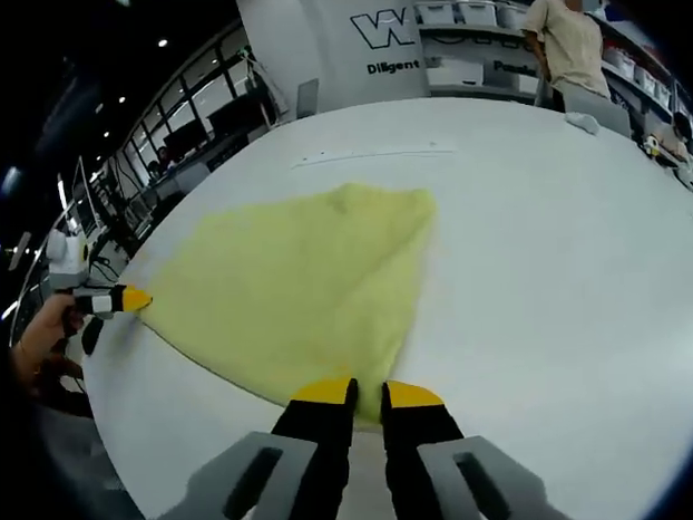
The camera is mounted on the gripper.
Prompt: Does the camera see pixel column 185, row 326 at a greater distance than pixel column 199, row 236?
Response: no

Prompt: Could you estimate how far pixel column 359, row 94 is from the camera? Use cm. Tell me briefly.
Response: Measured from the camera, pixel column 359, row 94 is 205.0 centimeters away.

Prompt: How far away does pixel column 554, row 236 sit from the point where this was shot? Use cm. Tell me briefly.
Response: Looking through the camera, pixel column 554, row 236 is about 14.6 centimeters away.

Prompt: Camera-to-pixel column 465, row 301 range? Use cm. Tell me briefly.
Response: In this image, the depth of pixel column 465, row 301 is roughly 13.7 centimeters.

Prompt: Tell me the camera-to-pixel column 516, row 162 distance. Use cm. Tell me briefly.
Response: From the lens, pixel column 516, row 162 is about 24.3 centimeters away.

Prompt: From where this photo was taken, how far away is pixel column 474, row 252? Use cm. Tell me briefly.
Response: In this image, the depth of pixel column 474, row 252 is roughly 16.2 centimeters.

